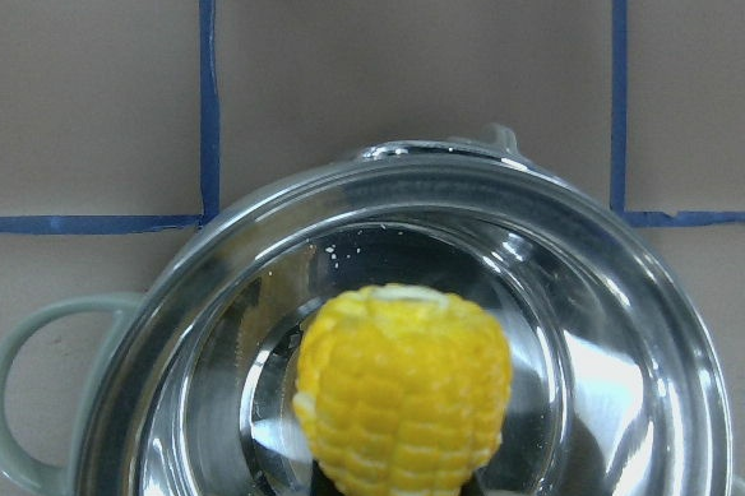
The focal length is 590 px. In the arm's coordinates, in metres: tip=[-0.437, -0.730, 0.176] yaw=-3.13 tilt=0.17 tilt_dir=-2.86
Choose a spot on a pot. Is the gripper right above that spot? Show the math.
Pot: pixel (188, 436)
Spot straight below the gripper: (386, 468)
Gap right in the image ≈ -0.062 m
Gap up in the image ≈ -0.022 m (measured in the arm's xy plane; from this camera angle, the point appears above the landing spot)
Image right, in the arm's axes = (cos(yaw), sin(yaw)) = (cos(-3.13), sin(-3.13)) = (-1.000, -0.012)
Image up, in the arm's axes = (-sin(yaw), cos(yaw)) = (0.012, -1.000)
Move = gap right × image right + gap up × image up = -0.062 × (-1.000, -0.012) + (-0.022) × (0.012, -1.000) = (0.062, 0.023) m
Goal = tip + move = (-0.437, -0.730) + (0.062, 0.023) = (-0.375, -0.707) m
Distance to move = √(0.062² + 0.023²) = 0.066 m
Lined up (within 0.02 m)? 0.066 ≥ 0.02, so no
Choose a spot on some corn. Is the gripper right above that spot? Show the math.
Corn: pixel (406, 372)
Spot straight below the gripper: (386, 468)
Gap right in the image ≈ -0.005 m (measured in the arm's xy plane; from this camera angle, the point appears right of the landing spot)
Gap up in the image ≈ 0.036 m
Image right, in the arm's axes = (cos(yaw), sin(yaw)) = (cos(-3.13), sin(-3.13)) = (-1.000, -0.012)
Image up, in the arm's axes = (-sin(yaw), cos(yaw)) = (0.012, -1.000)
Move = gap right × image right + gap up × image up = -0.005 × (-1.000, -0.012) + 0.036 × (0.012, -1.000) = (0.005, -0.036) m
Goal = tip + move = (-0.437, -0.730) + (0.005, -0.036) = (-0.432, -0.766) m
Distance to move = √(0.005² + (-0.036)²) = 0.036 m
Lined up (within 0.02 m)? 0.036 ≥ 0.02, so no
